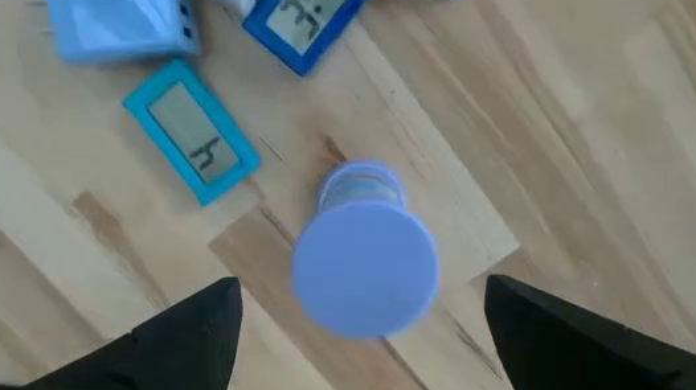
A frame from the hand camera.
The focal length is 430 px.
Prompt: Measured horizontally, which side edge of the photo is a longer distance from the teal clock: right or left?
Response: right

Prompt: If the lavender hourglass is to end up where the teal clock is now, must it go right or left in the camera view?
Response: left

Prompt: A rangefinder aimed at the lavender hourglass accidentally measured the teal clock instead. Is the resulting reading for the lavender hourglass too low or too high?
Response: too high

